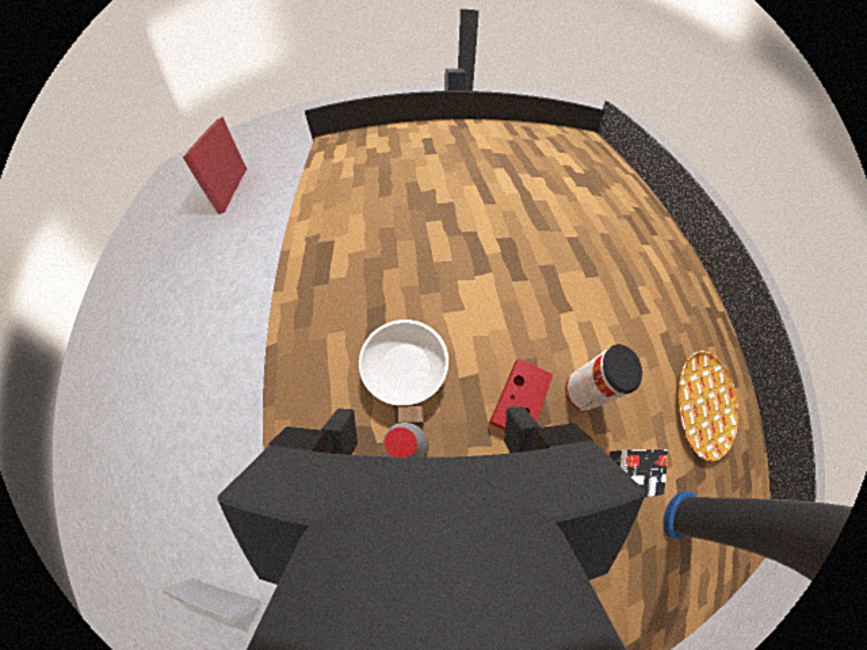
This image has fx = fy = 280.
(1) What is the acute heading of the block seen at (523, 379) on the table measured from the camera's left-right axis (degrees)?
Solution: 63
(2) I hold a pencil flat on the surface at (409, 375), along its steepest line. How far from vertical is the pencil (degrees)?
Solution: 90
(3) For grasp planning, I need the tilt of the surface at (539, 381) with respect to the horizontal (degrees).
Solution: 0
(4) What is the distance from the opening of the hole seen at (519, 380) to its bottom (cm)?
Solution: 1.6
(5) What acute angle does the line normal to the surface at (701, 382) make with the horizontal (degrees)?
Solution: 90
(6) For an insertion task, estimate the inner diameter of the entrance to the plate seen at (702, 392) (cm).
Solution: 22.6
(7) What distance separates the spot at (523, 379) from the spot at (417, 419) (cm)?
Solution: 16.5
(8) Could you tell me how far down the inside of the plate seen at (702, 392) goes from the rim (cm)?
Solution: 1.6
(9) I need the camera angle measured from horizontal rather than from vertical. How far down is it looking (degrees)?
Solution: 64
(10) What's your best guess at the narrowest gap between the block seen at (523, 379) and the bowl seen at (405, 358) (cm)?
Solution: 8.4
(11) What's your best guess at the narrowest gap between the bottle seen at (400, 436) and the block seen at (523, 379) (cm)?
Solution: 9.0
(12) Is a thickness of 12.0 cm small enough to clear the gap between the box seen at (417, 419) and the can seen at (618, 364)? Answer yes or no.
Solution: Yes
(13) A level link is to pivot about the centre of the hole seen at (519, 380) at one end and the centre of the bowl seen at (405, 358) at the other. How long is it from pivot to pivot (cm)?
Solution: 16.7
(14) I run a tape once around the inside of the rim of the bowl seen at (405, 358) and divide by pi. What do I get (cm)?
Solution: 11.7
